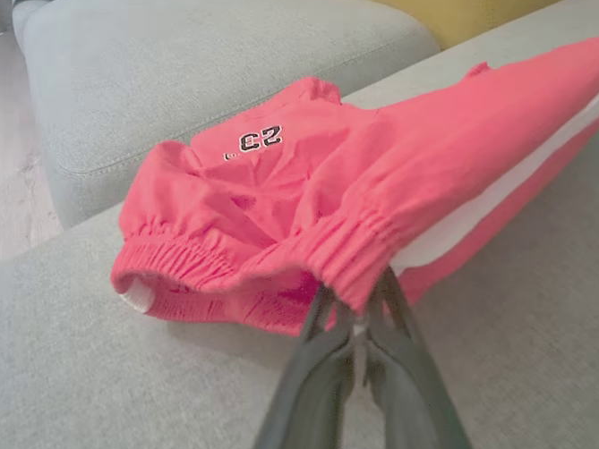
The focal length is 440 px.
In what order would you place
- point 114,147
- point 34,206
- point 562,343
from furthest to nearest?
point 34,206 → point 114,147 → point 562,343

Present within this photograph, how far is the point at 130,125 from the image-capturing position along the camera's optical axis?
53.7 cm

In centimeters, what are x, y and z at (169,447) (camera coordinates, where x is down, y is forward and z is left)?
(9.5, 19.0, 5.5)

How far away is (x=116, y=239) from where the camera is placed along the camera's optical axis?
32.8 cm

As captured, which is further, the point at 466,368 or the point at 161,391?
the point at 161,391

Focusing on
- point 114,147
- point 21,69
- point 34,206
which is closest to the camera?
point 114,147

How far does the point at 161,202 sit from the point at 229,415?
0.329 ft

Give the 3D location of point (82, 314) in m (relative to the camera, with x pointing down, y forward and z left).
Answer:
(0.053, 0.271, 0.126)

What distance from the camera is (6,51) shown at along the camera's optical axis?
2.606 meters

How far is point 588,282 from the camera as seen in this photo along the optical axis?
19.0 cm

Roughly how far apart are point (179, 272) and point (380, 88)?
11.65 inches

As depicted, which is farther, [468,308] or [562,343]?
[468,308]

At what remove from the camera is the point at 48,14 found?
44.91 inches

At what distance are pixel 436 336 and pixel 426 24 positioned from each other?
2.082 feet

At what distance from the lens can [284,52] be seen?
0.590 metres

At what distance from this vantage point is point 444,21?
2.145 feet

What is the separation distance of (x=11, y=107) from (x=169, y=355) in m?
1.977

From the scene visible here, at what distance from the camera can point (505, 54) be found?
0.386m

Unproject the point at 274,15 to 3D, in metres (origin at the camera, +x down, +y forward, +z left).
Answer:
(-0.319, 0.683, 0.037)

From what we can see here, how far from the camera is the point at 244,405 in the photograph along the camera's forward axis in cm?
19.5

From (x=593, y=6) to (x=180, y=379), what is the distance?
54.6 centimetres

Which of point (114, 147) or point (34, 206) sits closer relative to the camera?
point (114, 147)

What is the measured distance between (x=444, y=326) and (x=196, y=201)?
12.6cm
